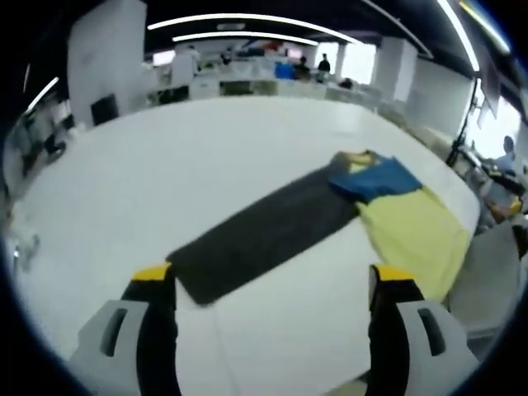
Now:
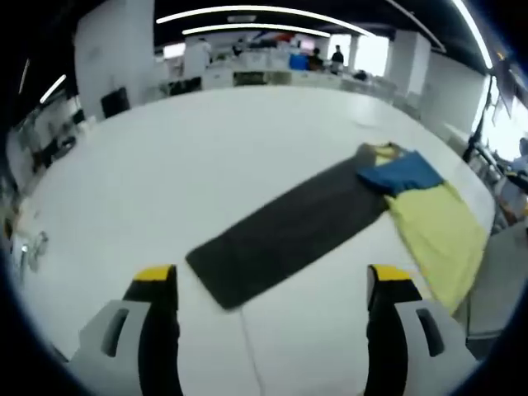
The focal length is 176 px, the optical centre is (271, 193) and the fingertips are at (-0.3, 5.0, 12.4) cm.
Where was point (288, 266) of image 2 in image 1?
[259, 267]
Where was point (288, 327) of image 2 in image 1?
[257, 324]
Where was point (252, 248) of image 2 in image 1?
[226, 250]
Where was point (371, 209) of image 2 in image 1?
[342, 215]
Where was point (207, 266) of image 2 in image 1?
[185, 266]
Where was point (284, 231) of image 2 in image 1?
[257, 235]
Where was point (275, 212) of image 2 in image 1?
[251, 217]
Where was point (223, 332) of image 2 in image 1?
[199, 326]
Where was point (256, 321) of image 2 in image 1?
[229, 318]
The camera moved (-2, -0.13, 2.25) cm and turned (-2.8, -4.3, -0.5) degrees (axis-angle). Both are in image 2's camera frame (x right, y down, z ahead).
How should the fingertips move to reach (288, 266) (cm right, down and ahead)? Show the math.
In image 1: (259, 267)
Lens distortion: too large to triangulate
Depth ≈ 18.9 cm
Right of the camera ≈ 2.0 cm
Down from the camera ≈ 8.4 cm
Offset = (right, down, depth) - fingertips = (2.0, 8.4, 18.9) - (-0.3, 5.0, 12.4) = (2.3, 3.4, 6.5) cm
Would closing now pinch that exact spot? no
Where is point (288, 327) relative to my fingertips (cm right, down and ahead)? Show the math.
In image 1: (257, 324)
Lens distortion: too large to triangulate
Depth ≈ 13.8 cm
Right of the camera ≈ 1.7 cm
Down from the camera ≈ 13.6 cm
Offset = (right, down, depth) - fingertips = (1.7, 13.6, 13.8) - (-0.3, 5.0, 12.4) = (2.0, 8.6, 1.4) cm
Would closing now pinch that exact spot? no
